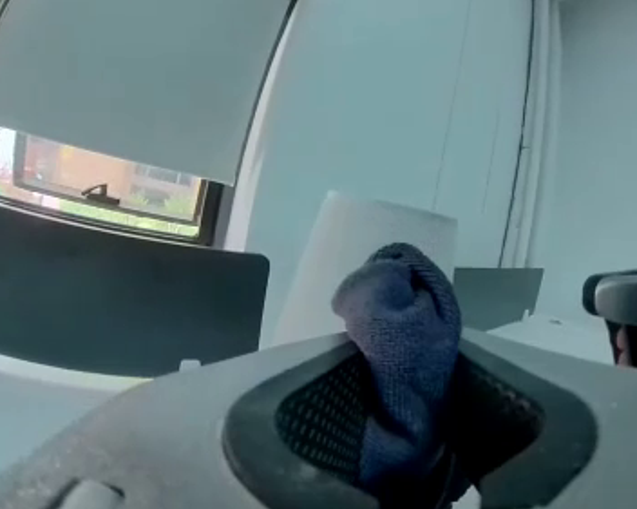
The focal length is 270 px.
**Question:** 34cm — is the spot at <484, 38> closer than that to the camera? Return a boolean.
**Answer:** False

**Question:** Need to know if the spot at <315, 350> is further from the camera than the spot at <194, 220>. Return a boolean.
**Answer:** False

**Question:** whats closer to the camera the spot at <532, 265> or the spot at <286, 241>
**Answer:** The spot at <286, 241> is closer.

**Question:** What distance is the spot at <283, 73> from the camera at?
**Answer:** Close to 51.4cm.

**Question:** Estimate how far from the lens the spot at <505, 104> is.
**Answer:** Somewhere near 82.1cm.

